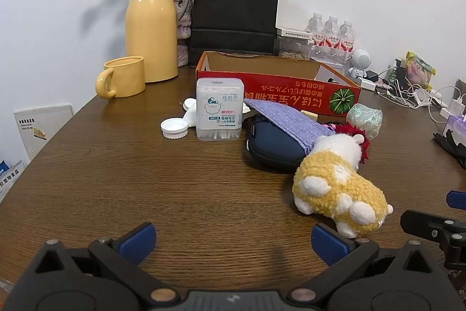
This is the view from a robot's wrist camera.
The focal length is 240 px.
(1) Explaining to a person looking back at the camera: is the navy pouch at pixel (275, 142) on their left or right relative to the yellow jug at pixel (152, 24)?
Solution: left
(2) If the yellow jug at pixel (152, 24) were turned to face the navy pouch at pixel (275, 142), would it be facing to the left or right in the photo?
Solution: right
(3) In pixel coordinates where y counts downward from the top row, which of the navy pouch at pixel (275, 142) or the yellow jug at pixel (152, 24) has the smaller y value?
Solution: the yellow jug
